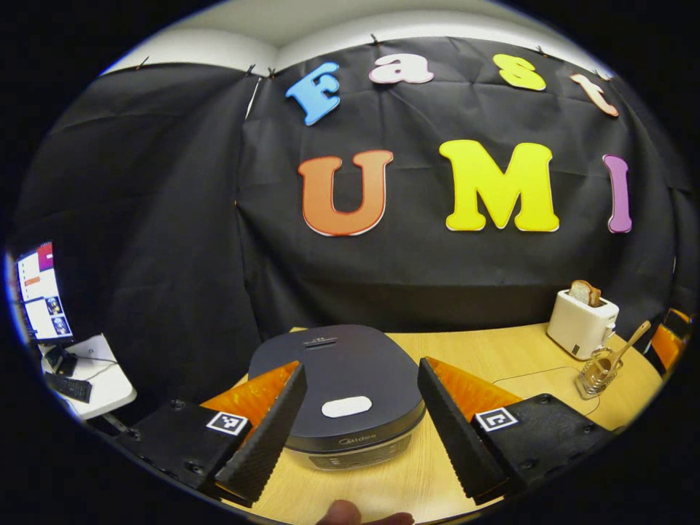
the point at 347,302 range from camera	712 millimetres.
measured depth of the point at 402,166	604 millimetres.
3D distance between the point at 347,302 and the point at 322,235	249 millimetres.
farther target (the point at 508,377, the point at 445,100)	The point at 445,100.
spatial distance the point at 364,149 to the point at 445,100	323 millimetres.
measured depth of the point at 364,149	638 millimetres.
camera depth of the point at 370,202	644 millimetres.
